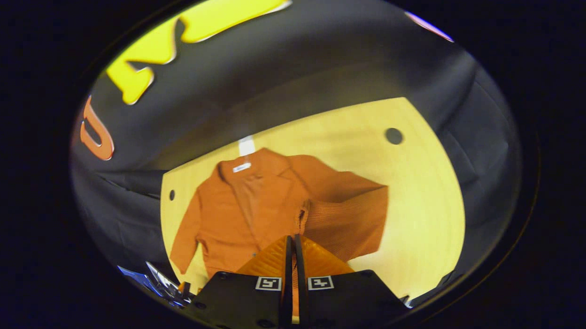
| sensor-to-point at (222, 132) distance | 0.386 metres |
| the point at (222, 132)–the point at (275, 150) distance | 0.166 metres |
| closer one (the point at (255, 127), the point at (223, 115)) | The point at (223, 115) |
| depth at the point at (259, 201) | 0.357 metres |
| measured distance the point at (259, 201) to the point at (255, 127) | 0.242 metres |
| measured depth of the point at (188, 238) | 0.378 metres |
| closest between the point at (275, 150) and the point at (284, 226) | The point at (284, 226) |
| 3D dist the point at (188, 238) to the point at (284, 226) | 0.393 metres |
